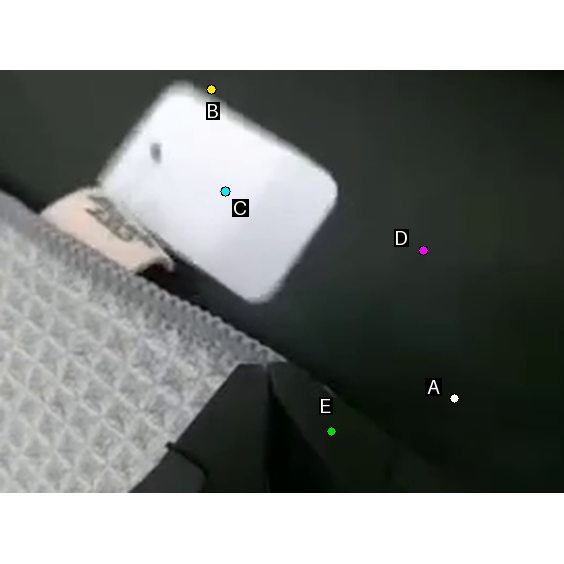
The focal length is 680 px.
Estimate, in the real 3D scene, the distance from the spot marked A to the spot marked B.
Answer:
around 9.4 cm
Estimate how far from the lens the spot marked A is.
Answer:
around 15.6 cm
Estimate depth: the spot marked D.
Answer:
around 16.1 cm
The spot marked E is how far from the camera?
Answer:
around 7.9 cm
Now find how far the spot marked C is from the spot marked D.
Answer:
around 4.9 cm
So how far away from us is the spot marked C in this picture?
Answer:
around 16.6 cm
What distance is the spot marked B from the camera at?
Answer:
around 17.0 cm
